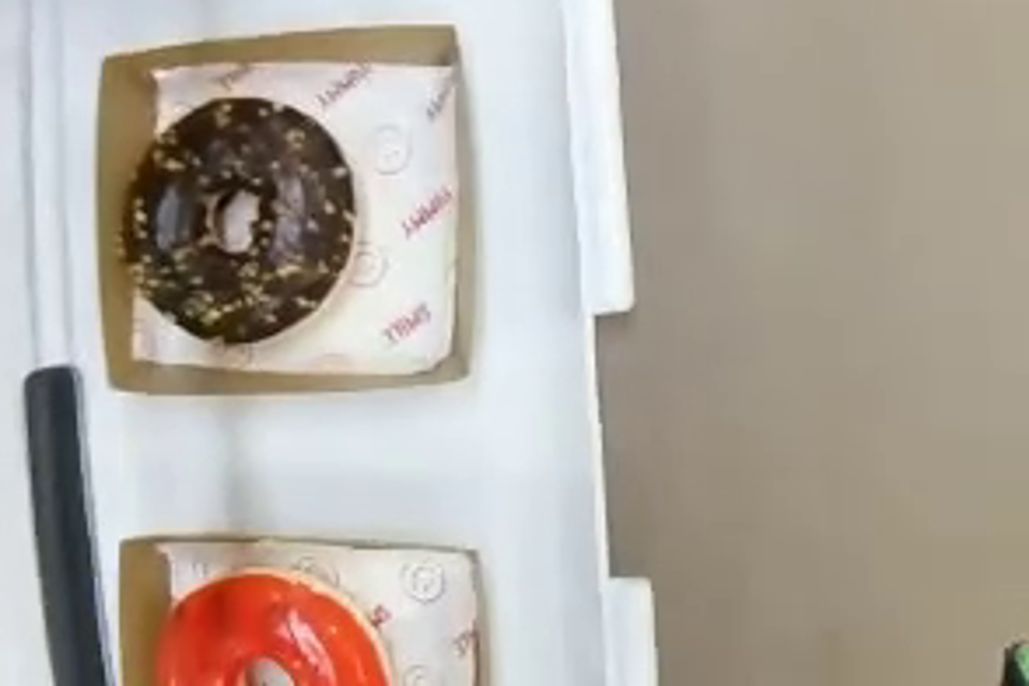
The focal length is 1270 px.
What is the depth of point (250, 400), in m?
0.488
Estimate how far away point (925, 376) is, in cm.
47.1
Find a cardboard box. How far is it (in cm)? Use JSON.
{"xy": [386, 47], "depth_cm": 46.6}
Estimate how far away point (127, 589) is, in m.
0.472
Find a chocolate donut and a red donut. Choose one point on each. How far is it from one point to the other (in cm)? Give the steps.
Chocolate donut: at (232, 292), depth ≈ 46.0 cm
Red donut: at (246, 617), depth ≈ 46.4 cm
Gap in the image plane ≈ 12.3 cm
Depth gap = 46.4 − 46.0 = 0.4 cm
Straight-line distance = √(gap in the image plane² + depth gap²) = √(12.3² + 0.4²) = 12.3 cm
